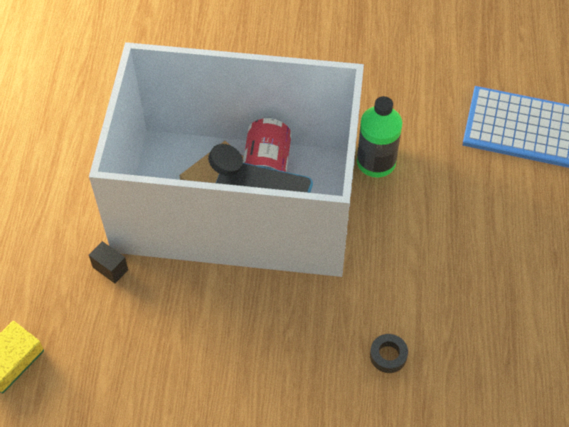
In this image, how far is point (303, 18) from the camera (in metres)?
1.923

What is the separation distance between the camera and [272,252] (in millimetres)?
1584

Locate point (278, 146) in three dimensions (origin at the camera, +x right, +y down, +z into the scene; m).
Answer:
(-0.010, -0.109, 1.652)

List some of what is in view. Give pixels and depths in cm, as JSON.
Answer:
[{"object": "bottle", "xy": [379, 139], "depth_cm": 163.4}]

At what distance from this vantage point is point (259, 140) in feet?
5.425

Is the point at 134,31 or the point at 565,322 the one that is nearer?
the point at 565,322

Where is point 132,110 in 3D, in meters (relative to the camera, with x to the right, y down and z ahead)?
(-0.249, -0.169, 1.653)

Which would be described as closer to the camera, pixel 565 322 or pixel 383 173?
pixel 565 322

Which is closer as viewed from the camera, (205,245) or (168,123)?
(205,245)

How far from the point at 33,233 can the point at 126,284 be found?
18.9 cm

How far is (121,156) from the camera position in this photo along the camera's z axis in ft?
5.268

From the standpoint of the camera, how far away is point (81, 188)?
171.6 centimetres

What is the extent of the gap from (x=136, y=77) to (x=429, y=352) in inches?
25.57

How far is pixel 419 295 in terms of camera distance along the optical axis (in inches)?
63.23

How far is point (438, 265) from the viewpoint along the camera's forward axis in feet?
5.364

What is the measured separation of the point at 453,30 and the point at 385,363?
27.86 inches

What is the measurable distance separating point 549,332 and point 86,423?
723mm

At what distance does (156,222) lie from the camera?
1.549 m
